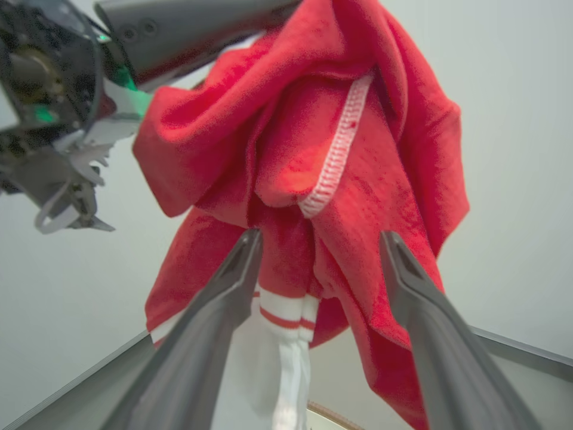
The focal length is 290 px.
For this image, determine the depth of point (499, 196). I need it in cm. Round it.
56 centimeters

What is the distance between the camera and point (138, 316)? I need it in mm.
664 millimeters

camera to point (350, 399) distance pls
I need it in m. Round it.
0.62 meters

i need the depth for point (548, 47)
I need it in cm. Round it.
45 centimeters

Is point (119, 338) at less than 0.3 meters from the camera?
nope

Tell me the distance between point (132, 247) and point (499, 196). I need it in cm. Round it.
76 centimeters

